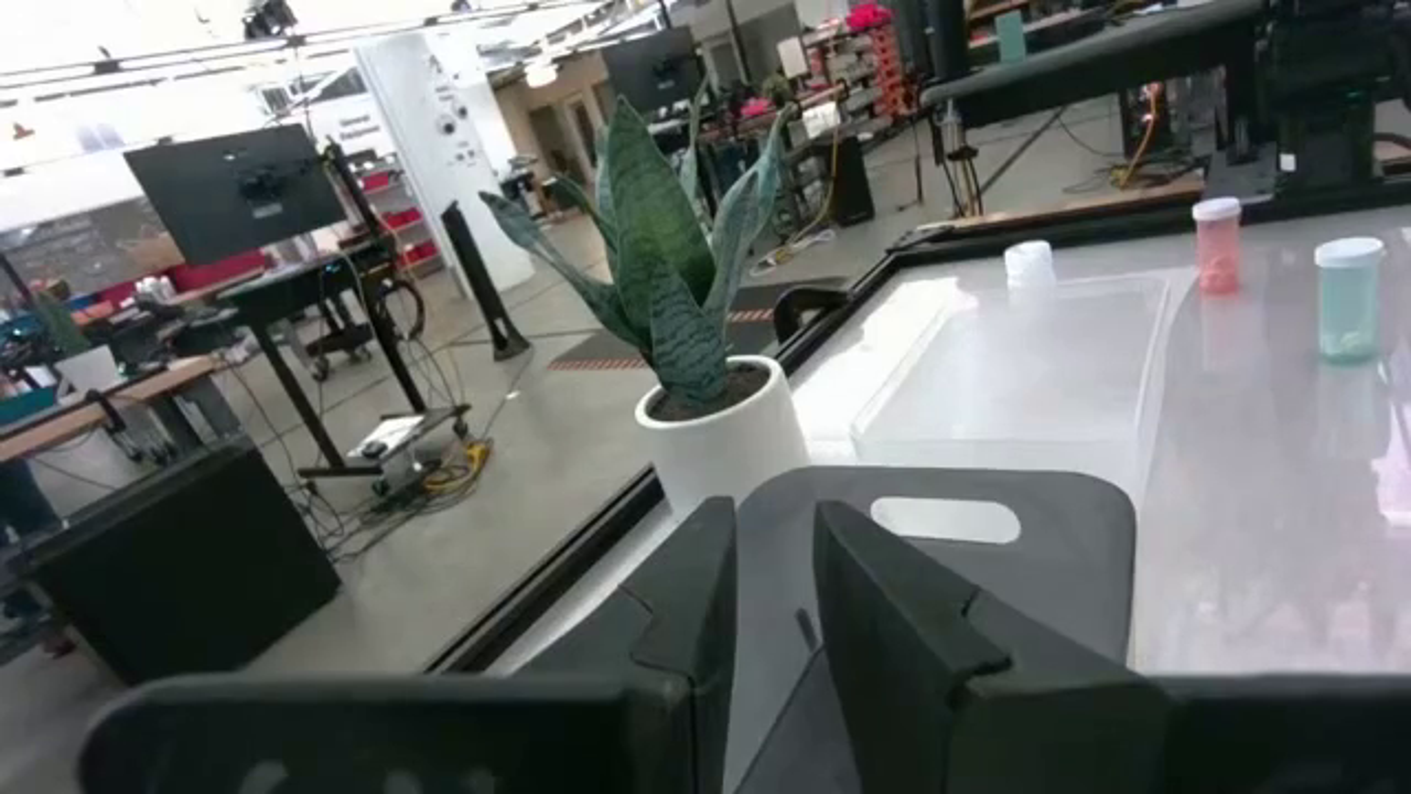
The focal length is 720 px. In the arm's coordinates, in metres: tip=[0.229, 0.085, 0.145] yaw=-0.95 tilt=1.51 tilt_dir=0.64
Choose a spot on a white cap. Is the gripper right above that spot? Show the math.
White cap: at (1354, 252)
Where the gripper would land: below the picture
Offset right in the picture ≈ 0.260 m
Offset up in the picture ≈ 0.224 m
Picture right, in the arm's axes = (cos(yaw), sin(yaw)) = (cos(-0.95), sin(-0.95)) = (0.582, -0.813)
Picture up, in the arm's axes = (-sin(yaw), cos(yaw)) = (0.813, 0.582)
Move = offset right × picture right + offset up × picture up = 0.260 × (0.582, -0.813) + 0.224 × (0.813, 0.582) = (0.333, -0.081) m
New position = tip + move = (0.229, 0.085) + (0.333, -0.081) = (0.562, 0.004) m
Distance to move = √(0.333² + (-0.081)²) = 0.343 m
Lined up (within 0.02 m)? 0.343 ≥ 0.02, so no
